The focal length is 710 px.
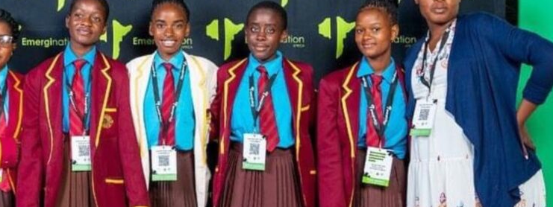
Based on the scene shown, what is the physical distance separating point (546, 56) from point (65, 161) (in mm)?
1854

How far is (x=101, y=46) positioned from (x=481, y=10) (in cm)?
199

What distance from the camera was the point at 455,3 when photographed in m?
2.73

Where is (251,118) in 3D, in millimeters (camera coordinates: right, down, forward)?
(-104, 61, 2987)

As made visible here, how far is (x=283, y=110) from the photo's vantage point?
2.99 meters

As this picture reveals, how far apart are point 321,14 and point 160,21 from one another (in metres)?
1.02

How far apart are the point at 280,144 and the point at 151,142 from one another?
1.81 feet

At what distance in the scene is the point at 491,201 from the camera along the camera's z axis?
253 cm

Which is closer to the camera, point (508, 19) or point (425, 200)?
point (425, 200)

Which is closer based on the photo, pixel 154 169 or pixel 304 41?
pixel 154 169

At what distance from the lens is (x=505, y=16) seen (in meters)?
3.80

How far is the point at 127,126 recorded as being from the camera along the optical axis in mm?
2884

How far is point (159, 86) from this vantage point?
121 inches

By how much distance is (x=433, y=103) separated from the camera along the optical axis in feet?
8.79

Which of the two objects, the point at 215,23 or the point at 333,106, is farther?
the point at 215,23

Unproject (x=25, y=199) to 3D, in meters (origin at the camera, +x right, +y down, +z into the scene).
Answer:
(-1.00, 0.39, 2.79)

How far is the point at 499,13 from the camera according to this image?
3772 millimetres

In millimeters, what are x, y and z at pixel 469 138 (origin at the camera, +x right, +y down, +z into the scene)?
(687, 124, 2578)

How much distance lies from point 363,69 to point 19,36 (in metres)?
1.88

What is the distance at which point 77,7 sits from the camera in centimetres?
296

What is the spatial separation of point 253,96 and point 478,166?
97 cm

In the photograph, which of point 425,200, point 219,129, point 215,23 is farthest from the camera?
point 215,23

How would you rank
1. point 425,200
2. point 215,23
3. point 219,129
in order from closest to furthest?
1. point 425,200
2. point 219,129
3. point 215,23
